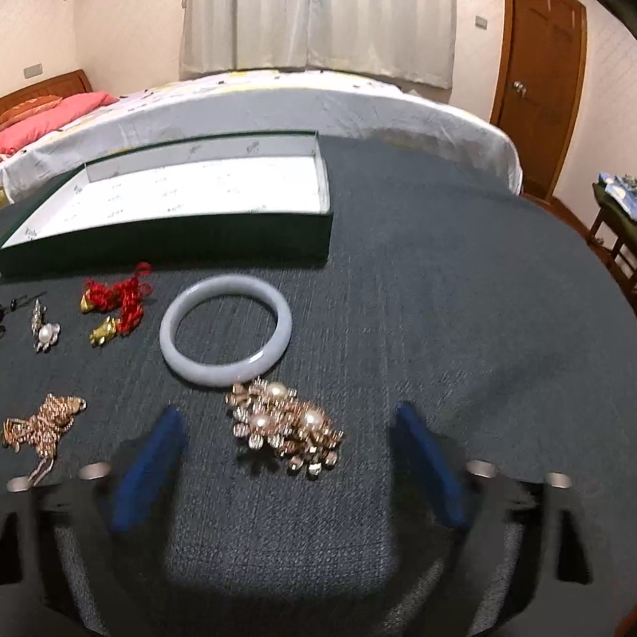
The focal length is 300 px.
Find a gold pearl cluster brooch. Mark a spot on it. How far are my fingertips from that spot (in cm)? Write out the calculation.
Where the fingertips would meet: at (291, 411), depth ≈ 12.9 cm
Gold pearl cluster brooch: at (284, 424), depth ≈ 11.0 cm
Ahead = object depth − fingertip depth = 11.0 − 12.9 = -1.9 cm
Right of the fingertips ≈ -0.3 cm
Down from the fingertips ≈ 0.0 cm
Total distance = √(ahead² + right² + down²) = √((-1.9)² + (-0.3)² + 0.0²) = 1.9 cm
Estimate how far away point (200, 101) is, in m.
0.432
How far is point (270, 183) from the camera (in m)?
0.264
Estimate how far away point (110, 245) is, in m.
0.181
